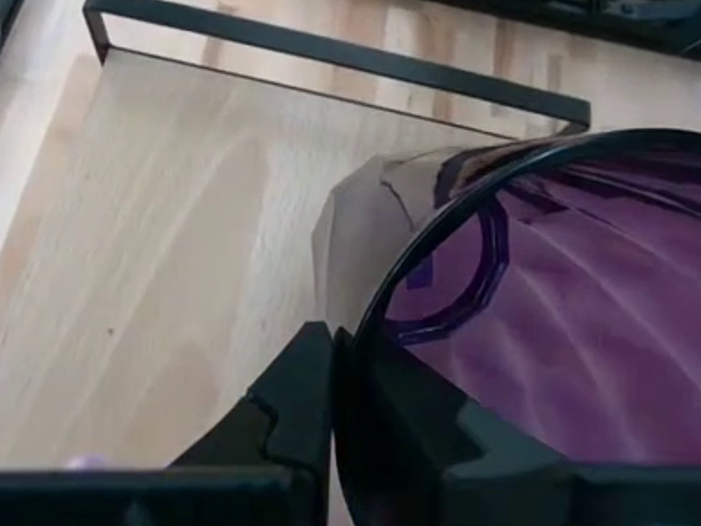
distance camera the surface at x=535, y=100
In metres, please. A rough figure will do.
0.23 metres.
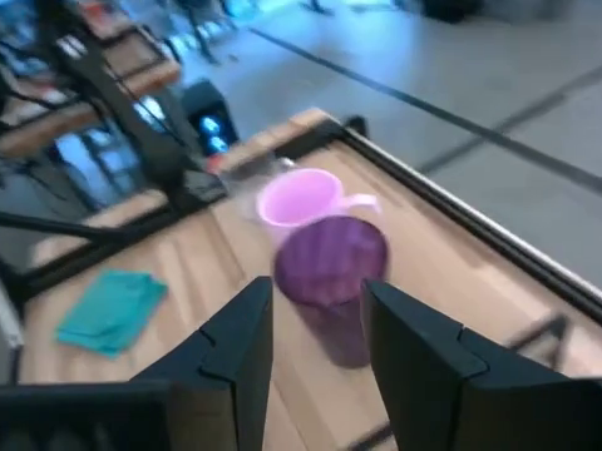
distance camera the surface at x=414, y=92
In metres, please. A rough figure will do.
2.74 metres.
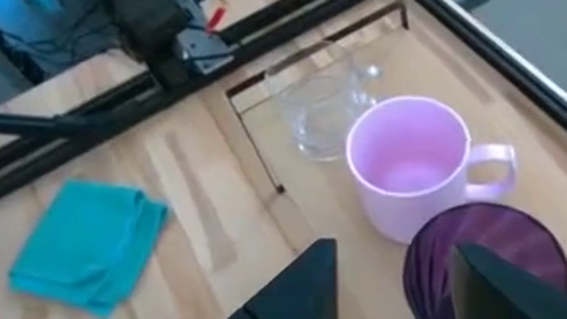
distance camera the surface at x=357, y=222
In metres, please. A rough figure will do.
0.60 metres.
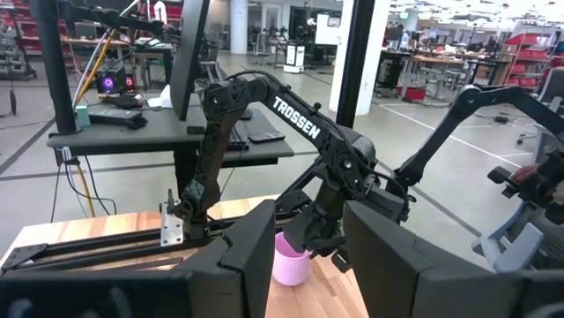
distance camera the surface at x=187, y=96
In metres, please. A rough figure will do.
0.85 metres.
